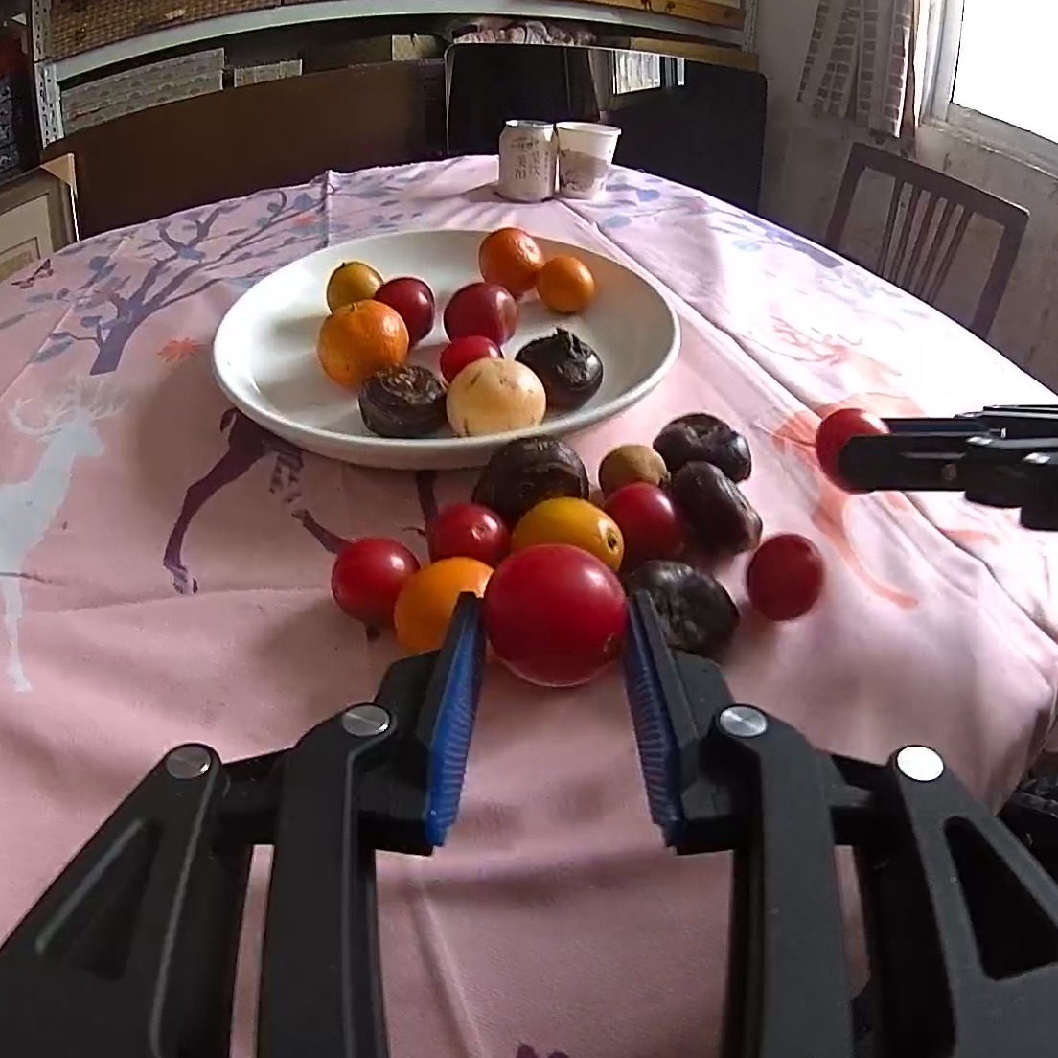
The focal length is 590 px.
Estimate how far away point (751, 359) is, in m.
0.352
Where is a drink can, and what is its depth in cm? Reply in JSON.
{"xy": [527, 160], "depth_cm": 58.6}
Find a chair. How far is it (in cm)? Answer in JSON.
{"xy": [925, 237], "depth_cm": 82.3}
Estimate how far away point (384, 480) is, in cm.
24.9
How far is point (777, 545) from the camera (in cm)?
19.0
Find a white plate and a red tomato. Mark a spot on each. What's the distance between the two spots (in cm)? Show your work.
White plate: pixel (273, 371), depth: about 29.6 cm
Red tomato: pixel (556, 612), depth: about 10.8 cm
Gap in the image plane: about 17.3 cm
Depth gap = 29.6 - 10.8 = 18.8 cm
Distance = sqrt(gap in the image plane^2 + depth gap^2) = sqrt(17.3^2 + 18.8^2) = 25.5 cm
